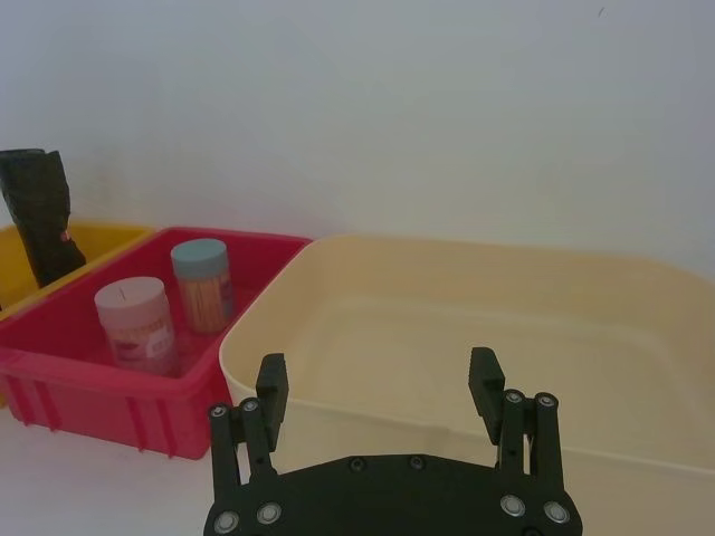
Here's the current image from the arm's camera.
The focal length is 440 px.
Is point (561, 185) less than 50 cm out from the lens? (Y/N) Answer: Y
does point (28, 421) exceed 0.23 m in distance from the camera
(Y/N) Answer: Y
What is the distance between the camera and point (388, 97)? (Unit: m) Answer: around 0.396 m
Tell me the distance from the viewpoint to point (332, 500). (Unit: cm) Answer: around 10.3 cm
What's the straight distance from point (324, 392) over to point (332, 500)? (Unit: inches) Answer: around 10.0 in
